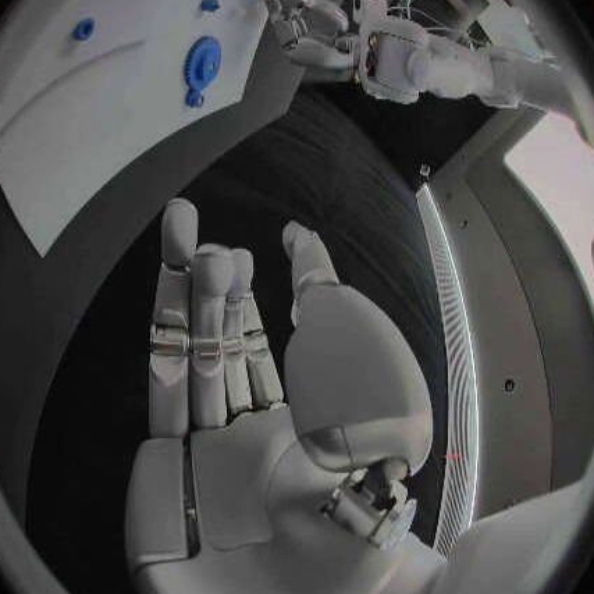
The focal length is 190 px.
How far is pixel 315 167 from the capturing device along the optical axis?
1.173 meters

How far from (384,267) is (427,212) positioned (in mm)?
1774

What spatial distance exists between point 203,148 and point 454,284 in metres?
2.011

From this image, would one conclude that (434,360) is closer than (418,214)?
Yes

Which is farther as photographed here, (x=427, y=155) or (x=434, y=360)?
(x=427, y=155)

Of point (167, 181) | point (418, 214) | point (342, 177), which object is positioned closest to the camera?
point (167, 181)

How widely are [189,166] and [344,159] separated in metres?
1.555

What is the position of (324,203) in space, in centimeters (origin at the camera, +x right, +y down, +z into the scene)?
(16.8, -44.4, 106.5)

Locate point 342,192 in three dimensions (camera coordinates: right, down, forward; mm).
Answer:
(327, -586, 1229)

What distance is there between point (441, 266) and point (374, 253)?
1124mm

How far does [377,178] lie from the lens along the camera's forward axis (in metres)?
1.725

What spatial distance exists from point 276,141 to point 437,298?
172.3cm

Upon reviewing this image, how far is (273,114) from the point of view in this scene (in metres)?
0.529

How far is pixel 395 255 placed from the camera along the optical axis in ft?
4.277

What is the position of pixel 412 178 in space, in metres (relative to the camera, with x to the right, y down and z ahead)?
(1.880, -1.520, 2.503)

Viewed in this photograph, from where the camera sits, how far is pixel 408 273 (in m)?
1.313

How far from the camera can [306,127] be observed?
1385mm

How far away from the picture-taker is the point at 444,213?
189.9 centimetres

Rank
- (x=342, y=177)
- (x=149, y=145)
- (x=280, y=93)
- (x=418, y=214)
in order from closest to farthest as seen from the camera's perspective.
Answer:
(x=149, y=145), (x=280, y=93), (x=342, y=177), (x=418, y=214)

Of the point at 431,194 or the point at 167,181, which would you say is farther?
the point at 431,194

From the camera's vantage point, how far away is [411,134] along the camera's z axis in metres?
2.110

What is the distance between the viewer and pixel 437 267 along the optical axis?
1.674 metres

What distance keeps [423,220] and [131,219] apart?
286.2 centimetres
